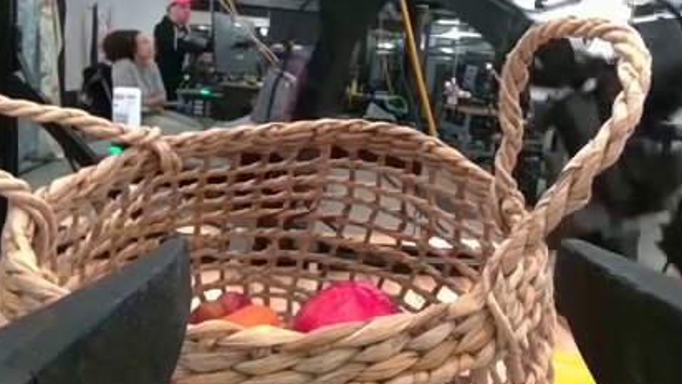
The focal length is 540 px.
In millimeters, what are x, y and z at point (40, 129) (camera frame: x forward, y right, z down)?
(718, -409, -84)

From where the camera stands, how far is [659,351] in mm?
79

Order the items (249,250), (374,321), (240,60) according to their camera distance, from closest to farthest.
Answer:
1. (374,321)
2. (249,250)
3. (240,60)

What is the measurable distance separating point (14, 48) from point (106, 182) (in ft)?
1.472

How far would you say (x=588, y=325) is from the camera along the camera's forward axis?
9.7cm

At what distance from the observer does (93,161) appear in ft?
2.294

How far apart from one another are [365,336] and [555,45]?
1.410ft

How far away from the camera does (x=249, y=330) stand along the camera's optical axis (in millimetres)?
160

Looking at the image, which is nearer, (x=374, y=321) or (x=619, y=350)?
(x=619, y=350)

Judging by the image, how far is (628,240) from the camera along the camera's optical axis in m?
0.455

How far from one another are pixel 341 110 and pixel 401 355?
0.557m

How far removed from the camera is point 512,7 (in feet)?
1.733

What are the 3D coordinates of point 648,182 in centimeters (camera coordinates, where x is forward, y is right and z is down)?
(44.7, 25.4, -0.8)

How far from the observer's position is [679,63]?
43.6 cm

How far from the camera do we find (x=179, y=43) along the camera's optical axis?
4.087 m

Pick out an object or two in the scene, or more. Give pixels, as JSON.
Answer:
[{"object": "basket", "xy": [303, 278]}]

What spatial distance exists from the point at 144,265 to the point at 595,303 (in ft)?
0.255

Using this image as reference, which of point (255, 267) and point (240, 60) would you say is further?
point (240, 60)
